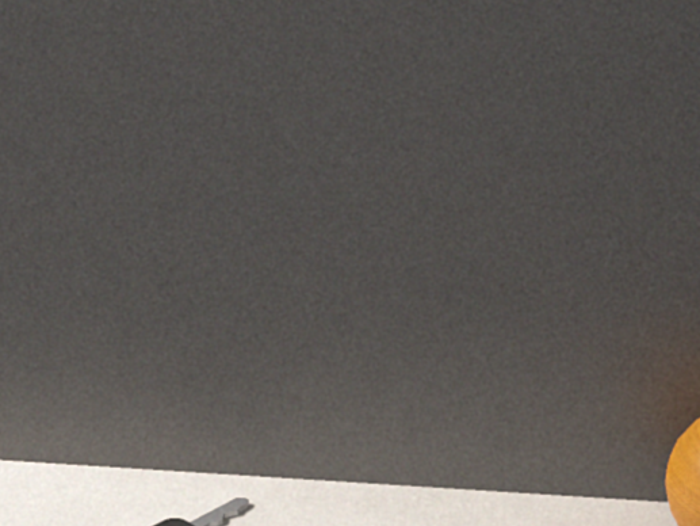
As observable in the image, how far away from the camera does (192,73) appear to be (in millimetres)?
421

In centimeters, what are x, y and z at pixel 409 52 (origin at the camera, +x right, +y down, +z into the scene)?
(2.2, -7.7, 41.1)

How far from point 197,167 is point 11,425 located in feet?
0.481

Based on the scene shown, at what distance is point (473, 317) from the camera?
447 mm

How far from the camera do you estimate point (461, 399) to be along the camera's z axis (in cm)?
46.1

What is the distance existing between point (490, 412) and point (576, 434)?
0.118 feet

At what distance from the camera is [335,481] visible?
48.0 centimetres

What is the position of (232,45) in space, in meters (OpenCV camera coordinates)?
(-0.043, -0.080, 0.416)

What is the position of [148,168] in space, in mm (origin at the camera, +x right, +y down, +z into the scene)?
(-78, -36, 436)

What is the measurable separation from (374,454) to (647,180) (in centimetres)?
15.9

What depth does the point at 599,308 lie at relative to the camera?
0.441 metres

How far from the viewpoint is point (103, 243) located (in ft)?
1.474

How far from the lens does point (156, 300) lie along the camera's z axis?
456 mm

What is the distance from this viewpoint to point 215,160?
43.3cm

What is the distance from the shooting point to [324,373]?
0.462 m
